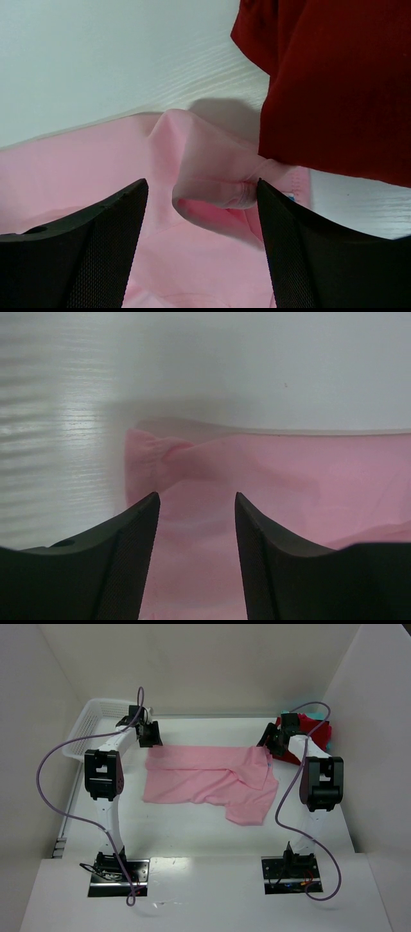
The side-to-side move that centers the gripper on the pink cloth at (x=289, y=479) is seventy-five millimetres right.
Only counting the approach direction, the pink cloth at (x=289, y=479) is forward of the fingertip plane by forty-five millimetres.
